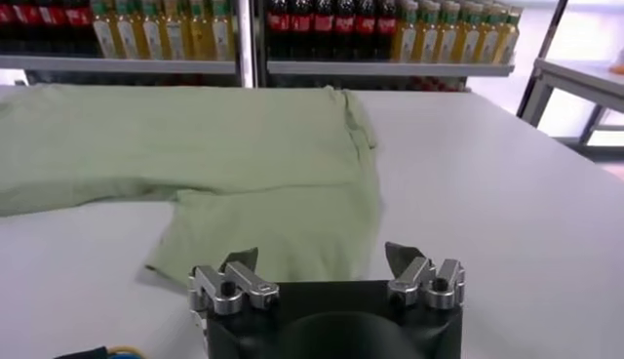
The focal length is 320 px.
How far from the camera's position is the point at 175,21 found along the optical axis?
39.67 inches

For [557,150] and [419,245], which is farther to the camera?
[557,150]

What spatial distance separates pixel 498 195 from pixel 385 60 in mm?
905

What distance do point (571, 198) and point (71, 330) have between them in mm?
453

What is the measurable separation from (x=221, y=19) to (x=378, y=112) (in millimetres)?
757

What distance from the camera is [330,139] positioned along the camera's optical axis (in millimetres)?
418

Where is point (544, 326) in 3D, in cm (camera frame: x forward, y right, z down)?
(21.0, 15.2, 9.6)

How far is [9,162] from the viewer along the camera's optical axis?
1.126ft

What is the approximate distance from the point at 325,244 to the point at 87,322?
0.166 metres

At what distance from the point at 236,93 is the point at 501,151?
435 millimetres

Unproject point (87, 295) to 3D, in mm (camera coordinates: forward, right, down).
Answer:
(214, -155, 77)

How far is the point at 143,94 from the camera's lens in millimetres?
549

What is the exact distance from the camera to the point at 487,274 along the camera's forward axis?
0.245 meters

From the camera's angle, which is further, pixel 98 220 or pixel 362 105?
pixel 362 105

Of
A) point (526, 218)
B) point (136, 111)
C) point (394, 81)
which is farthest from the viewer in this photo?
point (394, 81)

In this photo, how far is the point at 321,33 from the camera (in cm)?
106.6

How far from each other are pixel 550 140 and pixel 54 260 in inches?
23.34

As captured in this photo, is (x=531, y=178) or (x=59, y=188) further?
(x=531, y=178)

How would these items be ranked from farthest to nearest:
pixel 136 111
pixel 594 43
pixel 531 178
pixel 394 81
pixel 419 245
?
pixel 594 43 → pixel 394 81 → pixel 136 111 → pixel 531 178 → pixel 419 245

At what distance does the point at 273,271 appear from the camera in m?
0.233

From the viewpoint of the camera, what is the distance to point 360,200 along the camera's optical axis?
1.008 feet

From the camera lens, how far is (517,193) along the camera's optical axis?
34.1 centimetres

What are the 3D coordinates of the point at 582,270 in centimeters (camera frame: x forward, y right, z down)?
(25.3, 21.3, 7.2)
